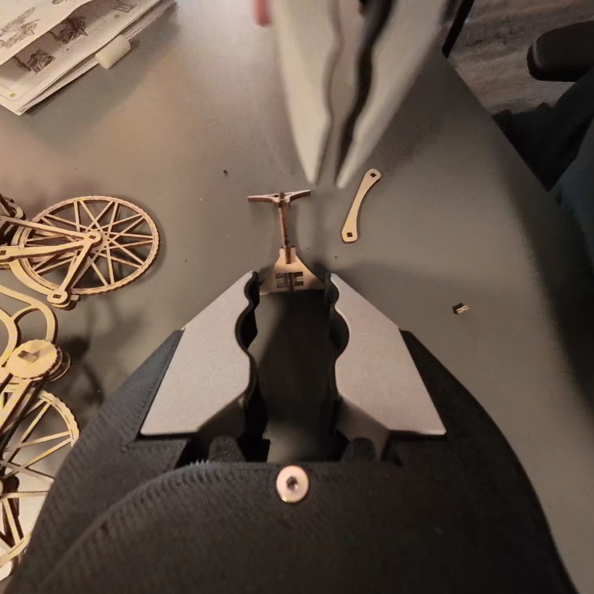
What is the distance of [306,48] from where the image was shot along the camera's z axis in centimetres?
9.9

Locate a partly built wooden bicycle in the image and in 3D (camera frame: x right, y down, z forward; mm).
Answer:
(82, 241), at (-117, -30, 145)

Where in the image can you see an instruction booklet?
(48, 39)

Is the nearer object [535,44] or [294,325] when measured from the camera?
[294,325]

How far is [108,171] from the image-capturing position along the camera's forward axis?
7.02 inches

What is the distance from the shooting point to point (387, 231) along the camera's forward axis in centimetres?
16.6

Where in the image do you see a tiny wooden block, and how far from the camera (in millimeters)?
(460,308), 147 millimeters

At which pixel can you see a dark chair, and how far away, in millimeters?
(565, 53), 341 millimeters

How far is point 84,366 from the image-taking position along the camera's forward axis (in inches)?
5.46

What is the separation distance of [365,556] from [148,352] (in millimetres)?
136

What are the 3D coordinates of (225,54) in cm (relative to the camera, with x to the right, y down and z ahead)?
(-5.7, -19.2, 21.4)

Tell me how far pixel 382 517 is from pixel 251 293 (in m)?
0.09

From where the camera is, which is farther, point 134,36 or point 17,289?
point 134,36

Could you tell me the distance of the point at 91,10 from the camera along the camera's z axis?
21.4 cm

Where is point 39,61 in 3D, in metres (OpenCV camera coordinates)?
(-0.188, -0.172, 0.197)

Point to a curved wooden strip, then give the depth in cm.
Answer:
[359,207], 17.1 cm

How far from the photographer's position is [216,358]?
0.269 feet

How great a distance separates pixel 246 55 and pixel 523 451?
12.47 inches

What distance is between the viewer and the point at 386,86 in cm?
10.9

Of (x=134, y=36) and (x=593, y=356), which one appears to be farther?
(x=134, y=36)

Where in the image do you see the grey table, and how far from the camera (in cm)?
[185, 152], 18.4 cm

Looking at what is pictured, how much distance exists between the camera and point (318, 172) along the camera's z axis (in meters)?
0.13

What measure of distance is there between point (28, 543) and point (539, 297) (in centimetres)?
22.0
